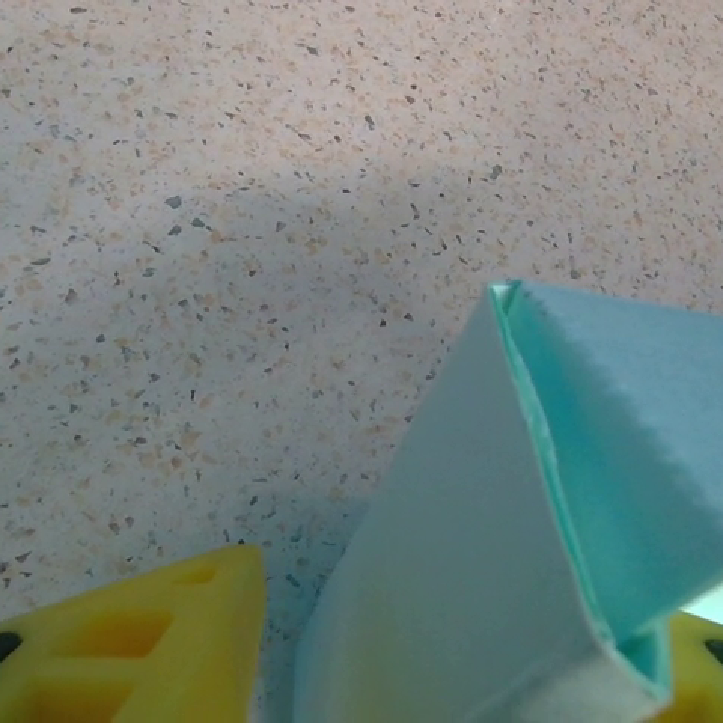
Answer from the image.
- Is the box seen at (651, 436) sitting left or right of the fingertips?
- Right.
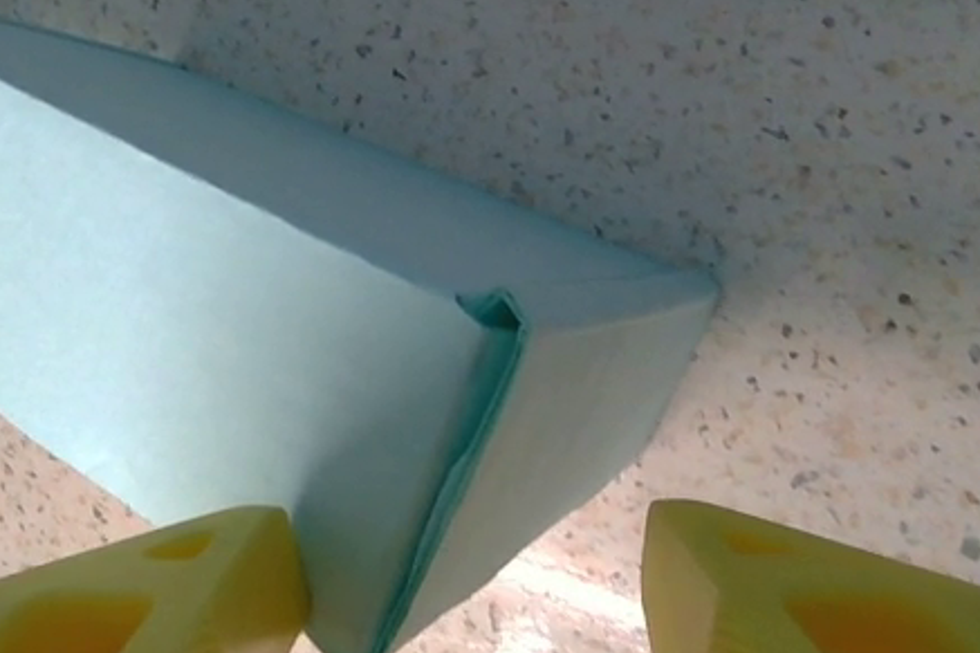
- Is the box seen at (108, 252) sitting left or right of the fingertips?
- Left.
